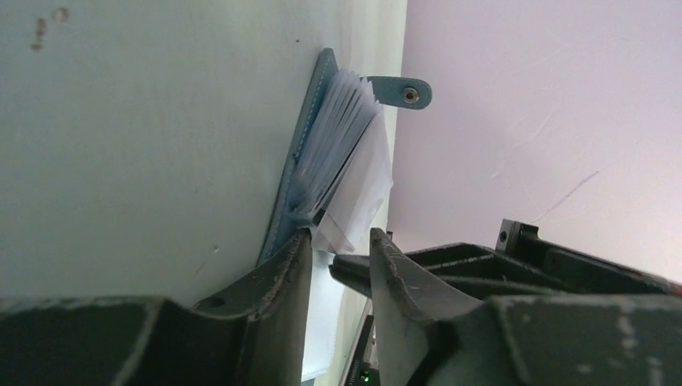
Based on this photo, what's the distance between the point at (x=547, y=35) and the point at (x=270, y=361) in inches? Answer: Estimated: 22.4 in.
What's the z-distance of the point at (x=270, y=361) from the camera in inches? Answer: Maybe 2.9 in.
Depth of the point at (x=240, y=309) from the viewer in inches? Answer: 2.7 in from the camera.
Between the point at (x=354, y=130) and the point at (x=208, y=53), how far is it in inches? Answer: That's roughly 3.3 in.
Need depth of the point at (x=208, y=53) from the camera. I need it in inches. Answer: 3.3 in from the camera.
How far does the point at (x=576, y=18) lie from the point of view of this shot in inches? Answer: Somewhere near 18.3 in.
How far off is the point at (x=354, y=130) from whoever took this picture in inches? Answer: I'd say 6.2 in.
Range to the point at (x=455, y=25) in inches? Answer: Estimated at 19.8 in.
